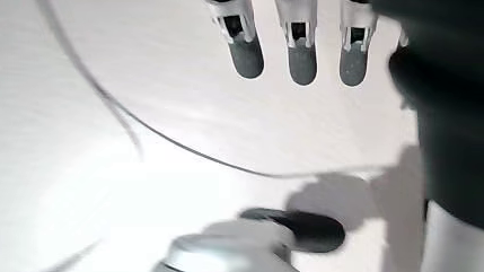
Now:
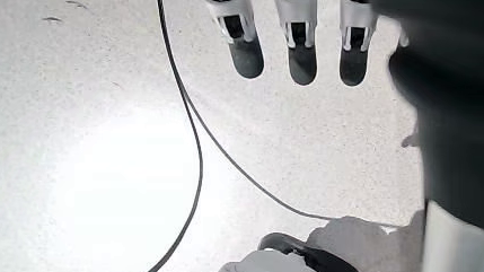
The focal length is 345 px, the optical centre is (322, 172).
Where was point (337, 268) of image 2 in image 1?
[315, 222]
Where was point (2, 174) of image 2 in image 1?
out of view
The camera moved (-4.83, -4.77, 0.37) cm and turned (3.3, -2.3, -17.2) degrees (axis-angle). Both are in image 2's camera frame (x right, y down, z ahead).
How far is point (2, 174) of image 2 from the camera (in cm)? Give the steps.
Same point in image 1: out of view, so can't triangulate
Depth: about 59.2 cm
